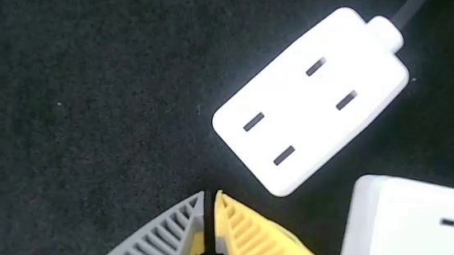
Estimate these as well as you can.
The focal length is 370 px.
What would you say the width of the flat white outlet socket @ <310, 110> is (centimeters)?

2.9 centimeters

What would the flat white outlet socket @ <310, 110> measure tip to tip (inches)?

2.2 inches

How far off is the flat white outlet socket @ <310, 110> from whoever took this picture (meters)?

0.097 meters

